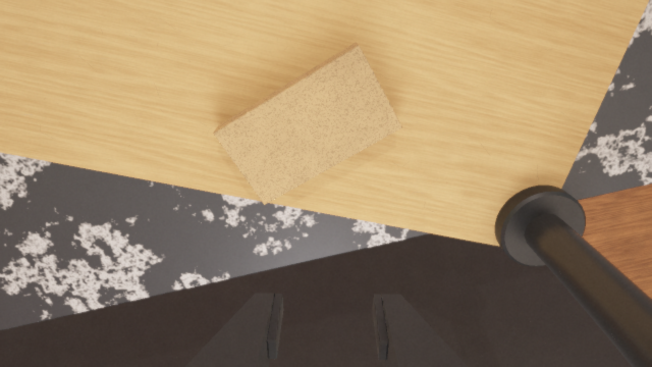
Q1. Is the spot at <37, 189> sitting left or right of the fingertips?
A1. Hmm, left.

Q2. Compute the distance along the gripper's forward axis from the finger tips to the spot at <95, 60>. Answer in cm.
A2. About 30.6 cm along the axis.

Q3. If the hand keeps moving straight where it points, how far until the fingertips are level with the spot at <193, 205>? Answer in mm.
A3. Around 305 mm to go.

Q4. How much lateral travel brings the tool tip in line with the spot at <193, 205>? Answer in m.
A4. 0.141 m left, more or less.

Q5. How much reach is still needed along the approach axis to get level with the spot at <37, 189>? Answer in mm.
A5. Around 298 mm forward.

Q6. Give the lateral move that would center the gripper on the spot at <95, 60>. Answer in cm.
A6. That's 21.1 cm left.

